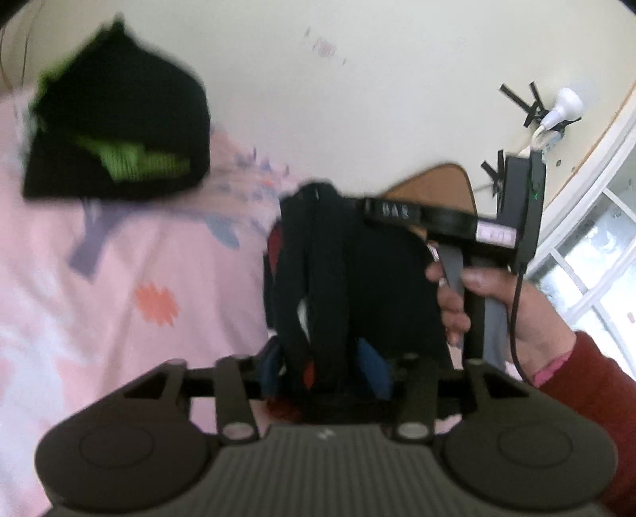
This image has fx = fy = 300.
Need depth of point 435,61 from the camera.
41 cm or so.
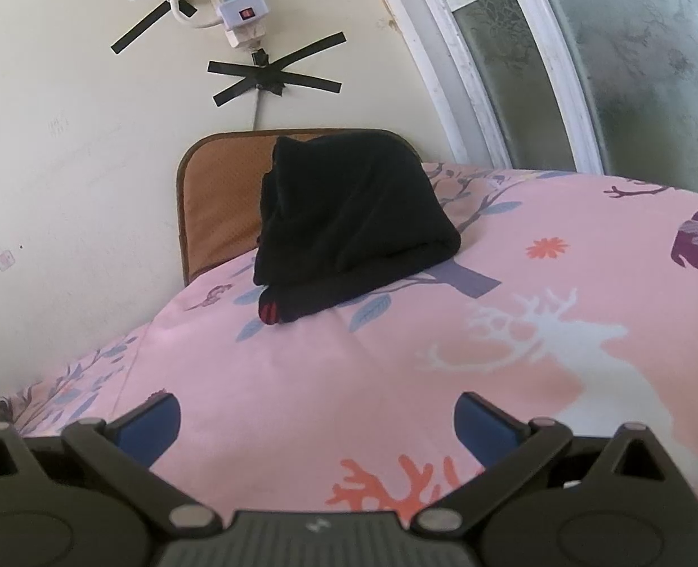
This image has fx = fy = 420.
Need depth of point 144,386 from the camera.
38 cm or so.
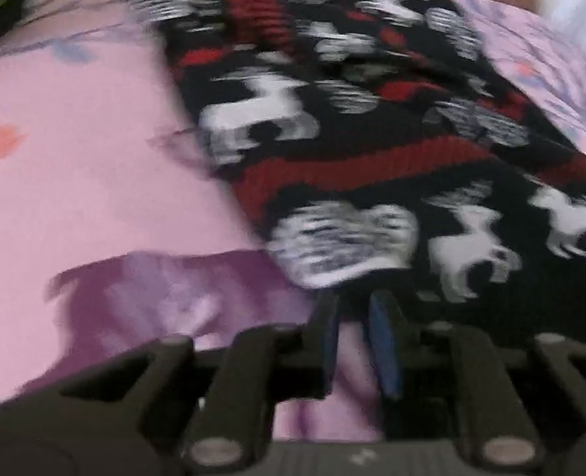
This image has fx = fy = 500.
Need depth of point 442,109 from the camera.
36 cm or so.
